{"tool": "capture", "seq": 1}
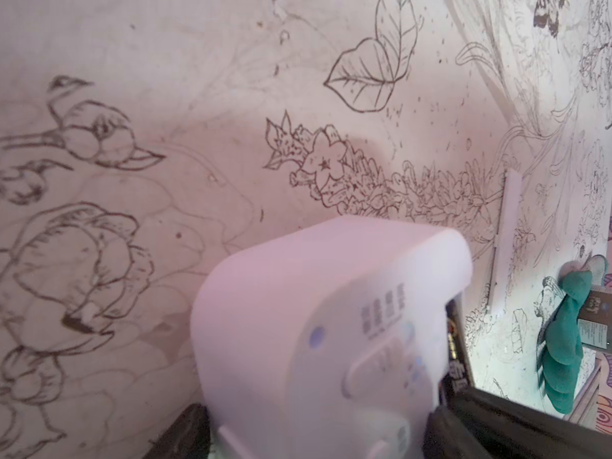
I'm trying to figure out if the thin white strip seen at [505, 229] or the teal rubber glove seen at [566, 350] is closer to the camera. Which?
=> the thin white strip
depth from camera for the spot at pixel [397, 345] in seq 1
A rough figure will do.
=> 81 millimetres
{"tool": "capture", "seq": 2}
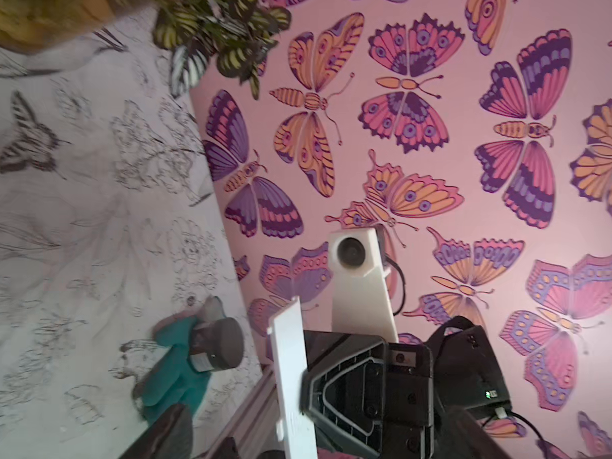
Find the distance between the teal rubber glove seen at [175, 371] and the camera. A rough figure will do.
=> 439 millimetres
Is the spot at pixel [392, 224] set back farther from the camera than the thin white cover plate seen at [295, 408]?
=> yes
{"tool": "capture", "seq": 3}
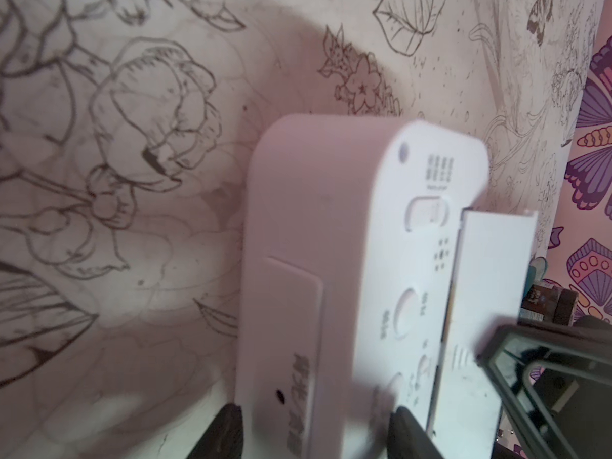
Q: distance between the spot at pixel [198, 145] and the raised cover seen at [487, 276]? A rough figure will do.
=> 100 millimetres
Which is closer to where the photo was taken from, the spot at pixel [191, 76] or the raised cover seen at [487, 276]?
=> the spot at pixel [191, 76]
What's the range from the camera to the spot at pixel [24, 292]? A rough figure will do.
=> 70 millimetres
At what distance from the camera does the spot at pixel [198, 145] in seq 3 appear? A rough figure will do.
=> 90 millimetres
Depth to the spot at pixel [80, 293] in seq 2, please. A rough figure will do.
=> 363 millimetres
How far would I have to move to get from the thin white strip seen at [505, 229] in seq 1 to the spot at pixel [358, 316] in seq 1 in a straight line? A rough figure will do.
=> 213 millimetres
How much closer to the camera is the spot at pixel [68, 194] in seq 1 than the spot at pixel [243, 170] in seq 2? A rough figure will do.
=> 640 millimetres
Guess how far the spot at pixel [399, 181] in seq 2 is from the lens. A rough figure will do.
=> 631 millimetres
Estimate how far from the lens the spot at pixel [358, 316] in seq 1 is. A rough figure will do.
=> 72 millimetres
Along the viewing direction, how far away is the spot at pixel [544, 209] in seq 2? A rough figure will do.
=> 573 millimetres
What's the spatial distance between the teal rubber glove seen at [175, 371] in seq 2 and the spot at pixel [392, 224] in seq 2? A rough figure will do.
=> 426 millimetres
